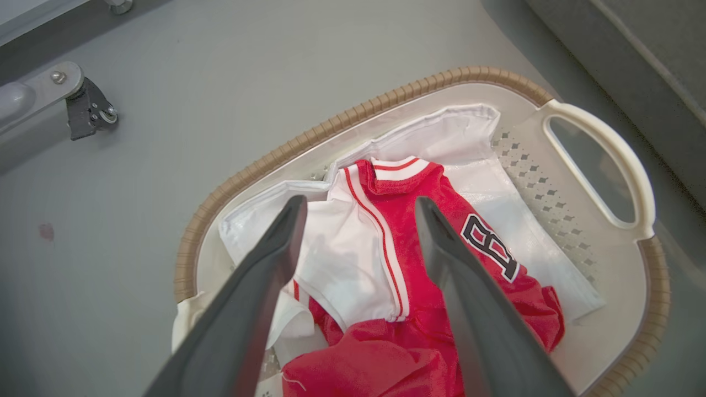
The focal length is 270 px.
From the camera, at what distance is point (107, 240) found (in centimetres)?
31.2

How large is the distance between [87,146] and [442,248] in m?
0.46

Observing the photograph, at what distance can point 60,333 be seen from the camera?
0.28 metres

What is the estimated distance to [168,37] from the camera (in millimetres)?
383

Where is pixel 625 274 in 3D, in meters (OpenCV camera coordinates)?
(0.197, 0.064, 0.189)

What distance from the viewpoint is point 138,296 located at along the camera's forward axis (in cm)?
29.8

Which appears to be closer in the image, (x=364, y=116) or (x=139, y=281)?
(x=364, y=116)

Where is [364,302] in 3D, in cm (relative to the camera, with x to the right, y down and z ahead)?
(0.8, 9.4, 22.1)

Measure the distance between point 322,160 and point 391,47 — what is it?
26.6 centimetres

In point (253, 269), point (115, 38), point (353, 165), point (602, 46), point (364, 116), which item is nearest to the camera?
point (253, 269)

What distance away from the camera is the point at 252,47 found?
382mm

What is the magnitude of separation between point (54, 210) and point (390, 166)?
42.0 centimetres

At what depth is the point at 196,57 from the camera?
376 mm

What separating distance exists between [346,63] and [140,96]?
287 mm

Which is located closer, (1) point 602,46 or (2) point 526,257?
(2) point 526,257

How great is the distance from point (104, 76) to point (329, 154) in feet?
1.29

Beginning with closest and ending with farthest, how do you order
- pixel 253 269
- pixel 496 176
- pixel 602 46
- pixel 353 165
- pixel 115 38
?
pixel 253 269 < pixel 353 165 < pixel 496 176 < pixel 602 46 < pixel 115 38

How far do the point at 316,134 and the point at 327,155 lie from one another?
0.03 meters

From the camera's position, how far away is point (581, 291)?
0.21 m

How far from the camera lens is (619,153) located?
17.1 centimetres

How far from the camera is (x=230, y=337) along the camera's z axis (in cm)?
5.7

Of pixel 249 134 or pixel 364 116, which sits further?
pixel 249 134

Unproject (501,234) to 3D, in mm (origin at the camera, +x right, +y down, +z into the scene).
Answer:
(138, 44, 253)
